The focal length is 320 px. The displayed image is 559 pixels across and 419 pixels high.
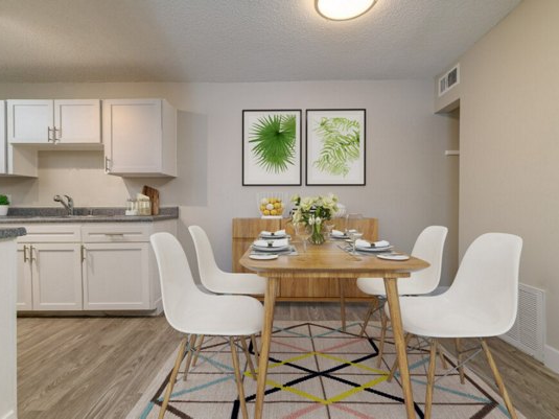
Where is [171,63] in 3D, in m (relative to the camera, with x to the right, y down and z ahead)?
(-1.12, -1.51, 3.30)

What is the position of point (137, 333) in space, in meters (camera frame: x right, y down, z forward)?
(-1.21, 1.06, 2.71)

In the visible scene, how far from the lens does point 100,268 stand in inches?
120

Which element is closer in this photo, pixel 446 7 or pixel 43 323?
pixel 446 7

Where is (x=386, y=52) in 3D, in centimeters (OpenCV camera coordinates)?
(103, -152, 316)

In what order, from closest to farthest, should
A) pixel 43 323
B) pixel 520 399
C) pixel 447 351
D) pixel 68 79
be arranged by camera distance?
pixel 520 399 < pixel 447 351 < pixel 43 323 < pixel 68 79

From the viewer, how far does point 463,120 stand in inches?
127

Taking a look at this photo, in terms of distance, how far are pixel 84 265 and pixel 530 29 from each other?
415 centimetres

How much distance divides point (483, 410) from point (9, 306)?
7.61 ft

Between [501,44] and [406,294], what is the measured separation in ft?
7.17

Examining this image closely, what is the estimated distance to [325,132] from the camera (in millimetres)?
3804

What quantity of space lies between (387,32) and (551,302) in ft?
7.82

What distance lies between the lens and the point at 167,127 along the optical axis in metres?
3.51

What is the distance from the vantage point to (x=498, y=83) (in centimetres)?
271

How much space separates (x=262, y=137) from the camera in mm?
3814

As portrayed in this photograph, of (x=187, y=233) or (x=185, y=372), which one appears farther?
(x=187, y=233)

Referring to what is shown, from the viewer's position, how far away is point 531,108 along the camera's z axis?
2355 mm

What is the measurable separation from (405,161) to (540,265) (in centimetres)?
185

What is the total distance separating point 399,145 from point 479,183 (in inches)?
42.5

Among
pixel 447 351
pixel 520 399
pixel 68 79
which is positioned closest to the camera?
pixel 520 399

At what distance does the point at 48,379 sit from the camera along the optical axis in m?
1.97

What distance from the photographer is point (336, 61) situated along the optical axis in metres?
3.32

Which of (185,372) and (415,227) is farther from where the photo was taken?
(415,227)
